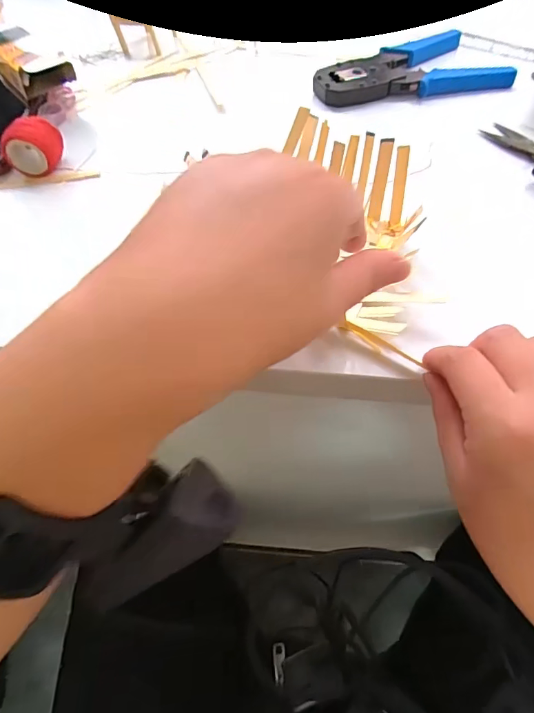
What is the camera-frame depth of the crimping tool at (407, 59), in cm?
42.8
